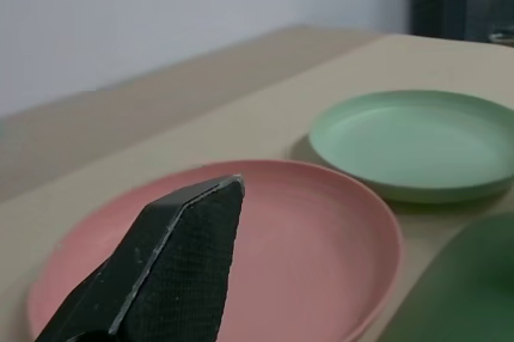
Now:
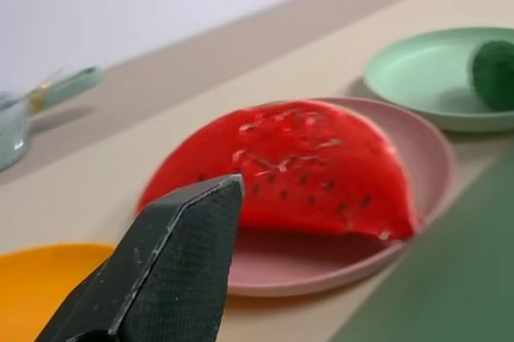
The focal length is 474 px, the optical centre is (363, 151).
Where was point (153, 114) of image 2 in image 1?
[58, 175]
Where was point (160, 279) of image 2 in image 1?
on the gripper
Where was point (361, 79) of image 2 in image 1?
[306, 140]
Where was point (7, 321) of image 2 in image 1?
out of view
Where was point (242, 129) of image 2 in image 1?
hidden
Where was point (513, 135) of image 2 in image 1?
[465, 208]
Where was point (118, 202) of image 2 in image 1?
[3, 292]
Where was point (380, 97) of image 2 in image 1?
[325, 161]
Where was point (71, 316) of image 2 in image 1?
on the gripper
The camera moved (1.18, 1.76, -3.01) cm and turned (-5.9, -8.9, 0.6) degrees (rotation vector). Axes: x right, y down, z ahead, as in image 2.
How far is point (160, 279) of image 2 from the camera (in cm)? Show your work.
In image 1: it moves with the camera, so can't triangulate
Estimated depth: about 6.5 cm
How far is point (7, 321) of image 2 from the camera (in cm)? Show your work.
In image 1: out of view, so can't triangulate
Estimated depth: about 24.2 cm
